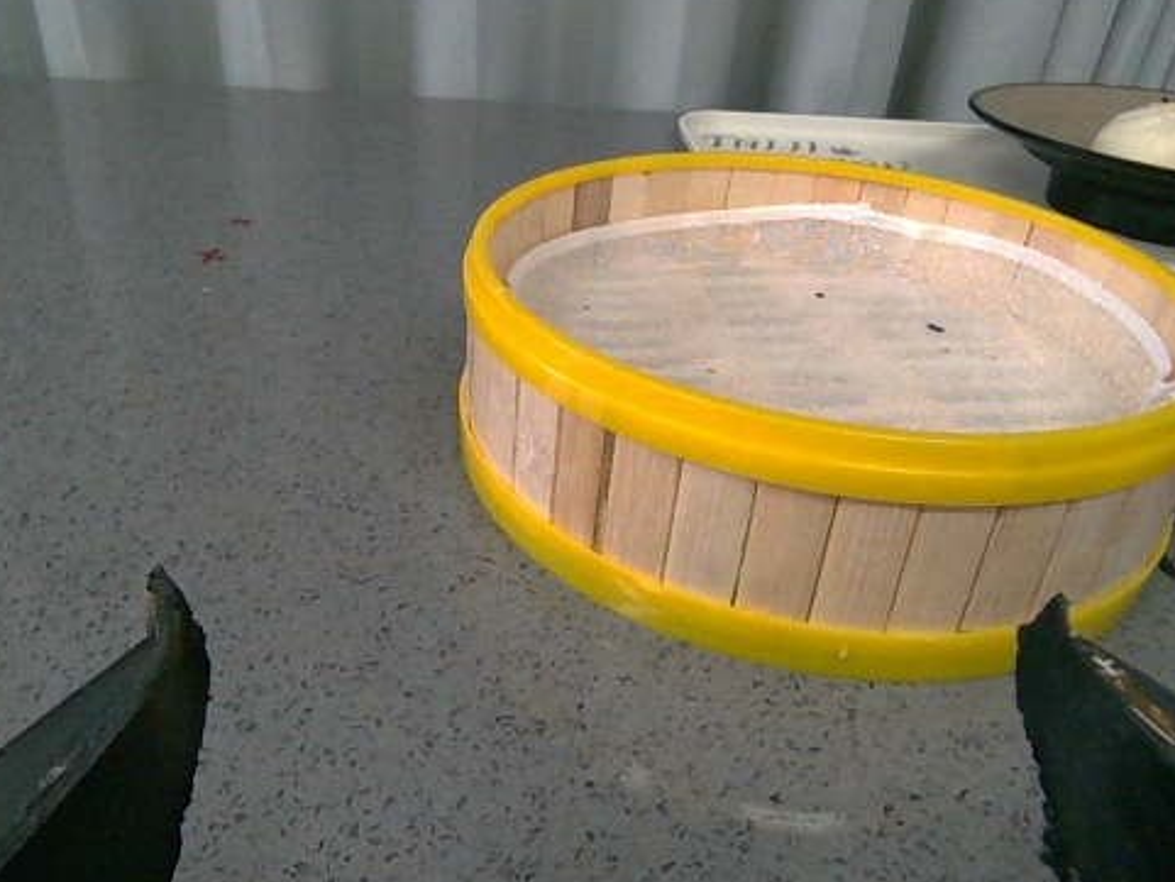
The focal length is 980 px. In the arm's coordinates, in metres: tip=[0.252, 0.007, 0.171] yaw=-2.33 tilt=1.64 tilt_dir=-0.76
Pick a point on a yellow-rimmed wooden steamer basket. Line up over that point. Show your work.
Yellow-rimmed wooden steamer basket: at (790, 538)
Going straight down, the gripper lands: below the image
Error right in the image ≈ 0.054 m
Error up in the image ≈ 0.104 m
Image right, in the arm's axes = (cos(yaw), sin(yaw)) = (cos(-2.33), sin(-2.33)) = (-0.688, -0.725)
Image up, in the arm's axes = (-sin(yaw), cos(yaw)) = (0.725, -0.688)
Move = error right * image right + error up * image up = 0.054 * (-0.688, -0.725) + 0.104 * (0.725, -0.688) = (0.038, -0.111) m
Goal = tip + move = (0.252, 0.007) + (0.038, -0.111) = (0.290, -0.104) m
Length of the move = sqrt(0.038^2 + (-0.111)^2) = 0.117 m
Lined up before moving (within 0.02 m)? 0.117 >= 0.02, so no
